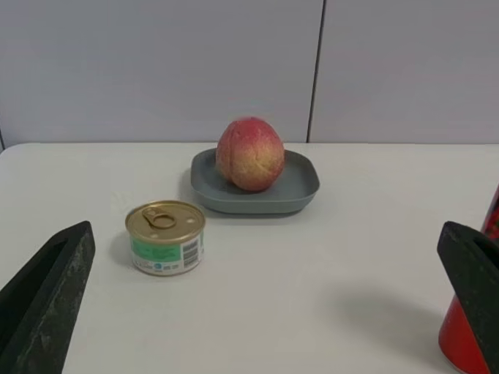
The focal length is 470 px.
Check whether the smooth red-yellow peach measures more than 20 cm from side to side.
No

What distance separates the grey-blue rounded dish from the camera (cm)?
49.8 cm from the camera.

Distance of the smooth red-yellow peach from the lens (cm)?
The smooth red-yellow peach sits about 47.0 cm away.

